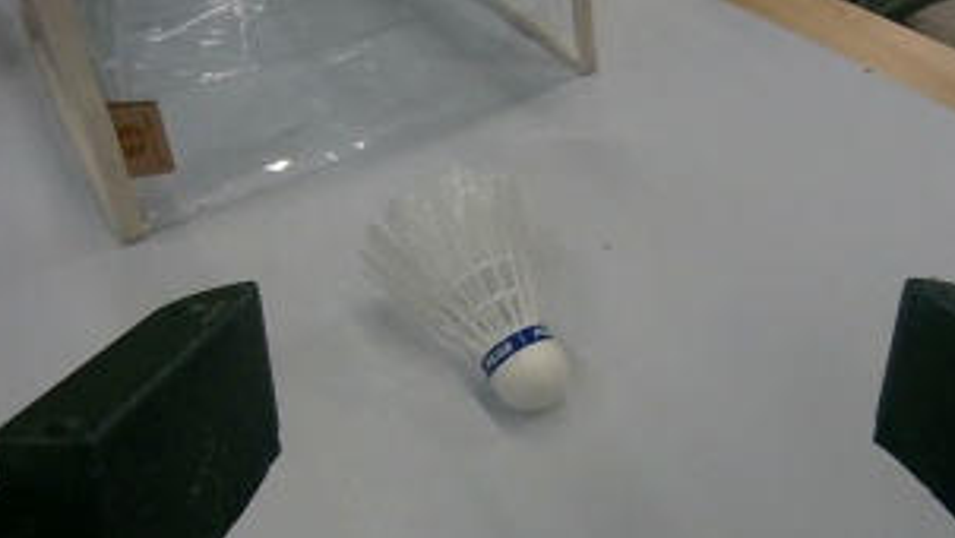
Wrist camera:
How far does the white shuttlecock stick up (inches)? 2.0 in
